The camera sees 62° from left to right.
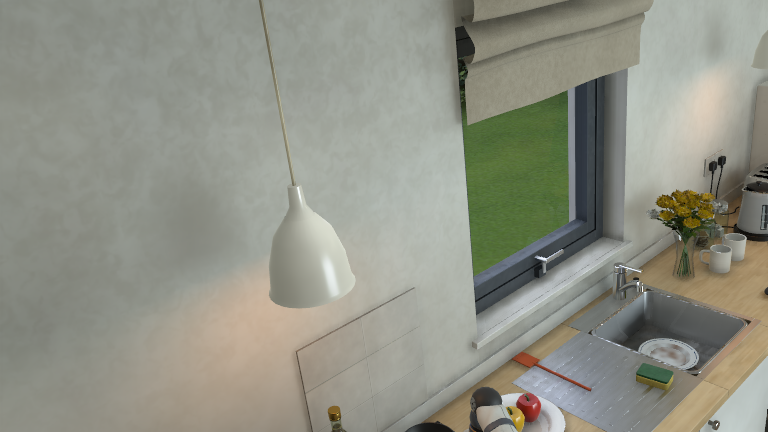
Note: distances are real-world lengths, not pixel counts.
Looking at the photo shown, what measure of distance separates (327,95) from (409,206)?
406mm

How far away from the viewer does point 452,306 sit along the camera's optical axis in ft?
6.372

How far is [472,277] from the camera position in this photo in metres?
1.975

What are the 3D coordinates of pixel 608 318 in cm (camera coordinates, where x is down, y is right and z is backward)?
(37.2, 81.5, -234.2)

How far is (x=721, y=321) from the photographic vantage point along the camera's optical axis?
2.298m

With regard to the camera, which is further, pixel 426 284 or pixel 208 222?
pixel 426 284

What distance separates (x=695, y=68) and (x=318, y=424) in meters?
2.066

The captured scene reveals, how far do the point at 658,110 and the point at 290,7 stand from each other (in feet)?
5.563

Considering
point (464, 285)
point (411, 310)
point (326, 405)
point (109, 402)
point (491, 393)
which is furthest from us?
point (464, 285)

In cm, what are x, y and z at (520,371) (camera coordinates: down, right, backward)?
(51.1, 44.9, -212.1)

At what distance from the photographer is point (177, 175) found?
4.227 ft

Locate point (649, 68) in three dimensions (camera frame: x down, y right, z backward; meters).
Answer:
(-0.546, 0.983, -2.389)

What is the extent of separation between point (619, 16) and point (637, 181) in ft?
2.364

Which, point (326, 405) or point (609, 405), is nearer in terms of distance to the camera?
point (326, 405)

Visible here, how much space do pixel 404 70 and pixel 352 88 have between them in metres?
0.169

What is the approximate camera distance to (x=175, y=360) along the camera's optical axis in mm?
1375

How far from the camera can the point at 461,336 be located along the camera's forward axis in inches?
78.85

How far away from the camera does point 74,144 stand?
1.151 m

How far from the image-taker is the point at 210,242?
4.489 feet

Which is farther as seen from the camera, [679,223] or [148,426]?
[679,223]

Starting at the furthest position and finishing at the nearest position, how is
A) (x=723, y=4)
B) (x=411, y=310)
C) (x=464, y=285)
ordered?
1. (x=723, y=4)
2. (x=464, y=285)
3. (x=411, y=310)

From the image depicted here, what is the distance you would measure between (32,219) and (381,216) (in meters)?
0.815

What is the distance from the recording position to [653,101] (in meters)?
2.461
